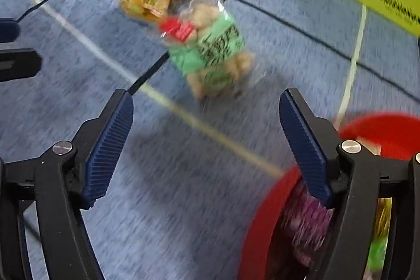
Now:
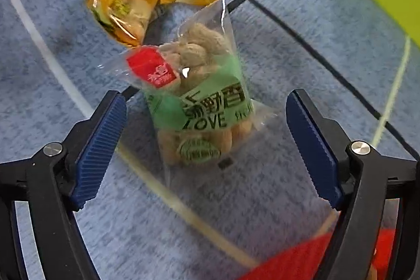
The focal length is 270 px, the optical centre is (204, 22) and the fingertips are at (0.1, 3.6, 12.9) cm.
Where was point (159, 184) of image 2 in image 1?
[194, 117]
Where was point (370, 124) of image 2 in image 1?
[343, 64]
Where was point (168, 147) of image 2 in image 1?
[196, 85]
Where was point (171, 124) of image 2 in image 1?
[195, 68]
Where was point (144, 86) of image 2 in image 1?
[174, 43]
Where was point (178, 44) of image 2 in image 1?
[191, 13]
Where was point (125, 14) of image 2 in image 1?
[153, 4]
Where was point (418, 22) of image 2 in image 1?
out of view
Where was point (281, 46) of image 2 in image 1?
[261, 21]
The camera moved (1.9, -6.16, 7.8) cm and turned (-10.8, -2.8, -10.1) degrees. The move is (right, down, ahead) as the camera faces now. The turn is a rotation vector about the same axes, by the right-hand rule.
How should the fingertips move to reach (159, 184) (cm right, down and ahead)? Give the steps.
Match in image 1: (194, 117)
Lens distortion: too large to triangulate
Estimated depth ~ 13.9 cm
Right of the camera ~ -2.7 cm
Down from the camera ~ 9.7 cm
From the fingertips = (right, down, depth) - fingertips = (-2.7, 9.7, 13.9) - (0.1, 3.6, 12.9) = (-2.8, 6.1, 1.0) cm
Between the fingers? no
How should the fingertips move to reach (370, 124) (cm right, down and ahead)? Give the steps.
Match in image 1: (343, 64)
Lens distortion: too large to triangulate
Estimated depth ~ 18.1 cm
Right of the camera ~ 13.7 cm
Down from the camera ~ 8.4 cm
From the fingertips = (right, down, depth) - fingertips = (13.7, 8.4, 18.1) - (0.1, 3.6, 12.9) = (13.6, 4.8, 5.2) cm
Between the fingers? no
